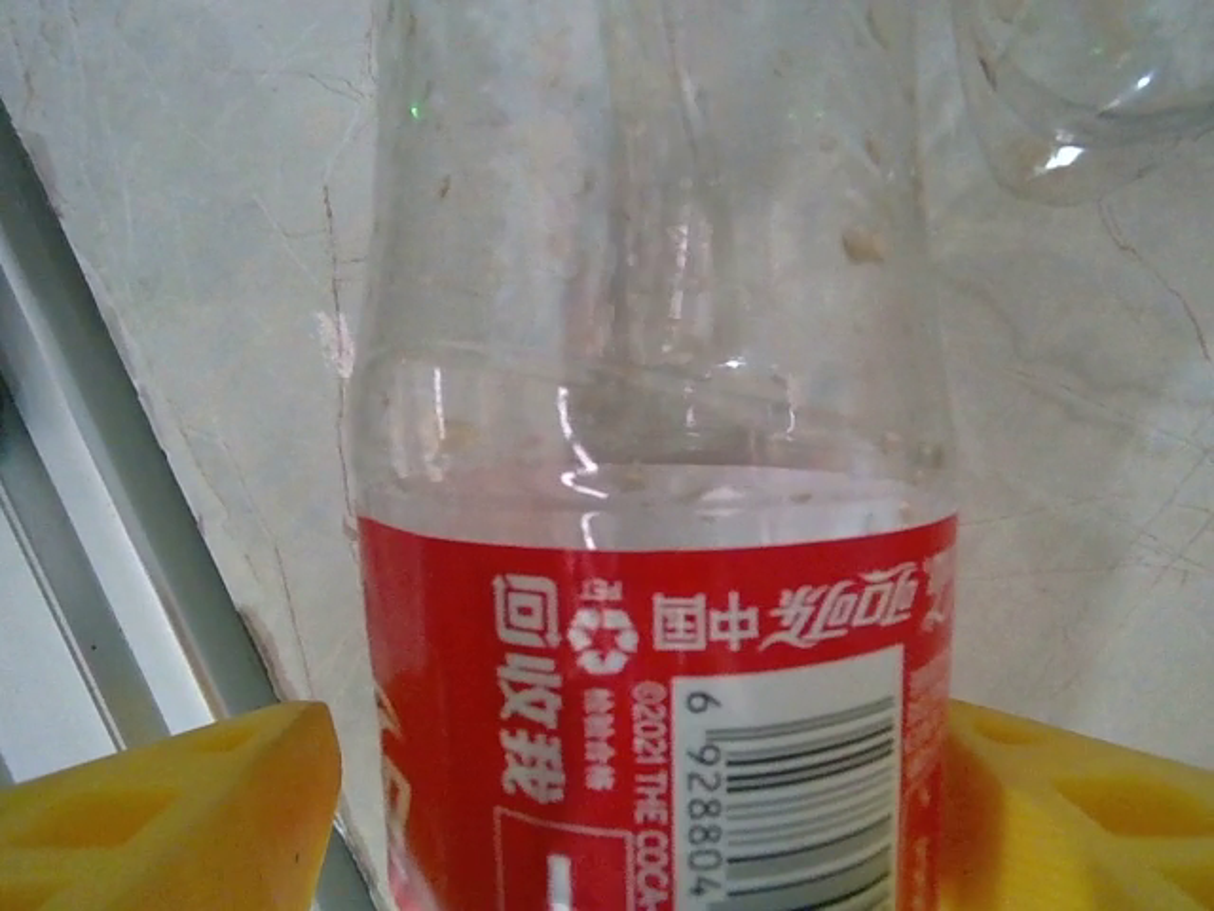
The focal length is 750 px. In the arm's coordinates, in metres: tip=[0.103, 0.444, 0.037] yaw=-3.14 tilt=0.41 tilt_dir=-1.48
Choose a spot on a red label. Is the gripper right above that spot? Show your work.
Red label: pixel (645, 655)
Where the gripper would land: (610, 739)
Gap right in the picture ≈ 0.004 m
Gap up in the picture ≈ 0.021 m
Picture right, in the arm's axes = (cos(yaw), sin(yaw)) = (cos(-3.14), sin(-3.14)) = (-1.000, -0.002)
Picture up, in the arm's axes = (-sin(yaw), cos(yaw)) = (0.002, -1.000)
Move = gap right × picture right + gap up × picture up = 0.004 × (-1.000, -0.002) + 0.021 × (0.002, -1.000) = (-0.004, -0.021) m
Target = tip + move = (0.103, 0.444) + (-0.004, -0.021) = (0.099, 0.423) m
Length of the move = √((-0.004)² + (-0.021)²) = 0.021 m
Lined up (within 0.02 m)? 0.021 ≥ 0.02, so no
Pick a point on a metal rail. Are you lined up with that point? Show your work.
Metal rail: pixel (95, 553)
Where the gripper would land: (610, 739)
Gap right in the picture ≈ -0.085 m
Gap up in the picture ≈ 0.018 m
Picture right, in the arm's axes = (cos(yaw), sin(yaw)) = (cos(-3.14), sin(-3.14)) = (-1.000, -0.002)
Picture up, in the arm's axes = (-sin(yaw), cos(yaw)) = (0.002, -1.000)
Move = gap right × picture right + gap up × picture up = -0.085 × (-1.000, -0.002) + 0.018 × (0.002, -1.000) = (0.085, -0.018) m
Target = tip + move = (0.103, 0.444) + (0.085, -0.018) = (0.188, 0.426) m
Length of the move = √(0.085² + (-0.018)²) = 0.087 m
Lined up (within 0.02 m)? 0.087 ≥ 0.02, so no
